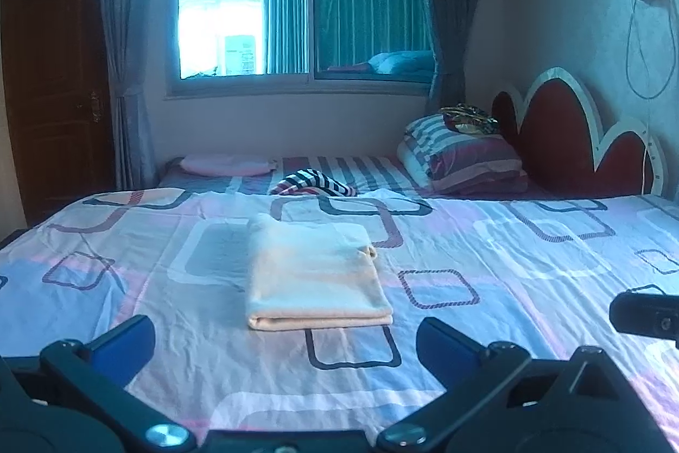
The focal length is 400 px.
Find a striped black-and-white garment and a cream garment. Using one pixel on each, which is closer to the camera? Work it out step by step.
Striped black-and-white garment: pixel (314, 182), depth ≈ 139.6 cm
Cream garment: pixel (317, 274), depth ≈ 56.1 cm
Compare the depths: 56.1 < 139.6
Answer: cream garment
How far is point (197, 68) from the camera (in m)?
2.396
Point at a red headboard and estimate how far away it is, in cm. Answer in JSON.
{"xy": [580, 143], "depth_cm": 141.1}
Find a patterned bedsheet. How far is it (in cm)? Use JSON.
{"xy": [542, 246], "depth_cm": 68.0}
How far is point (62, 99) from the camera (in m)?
2.216
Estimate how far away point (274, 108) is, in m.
2.298
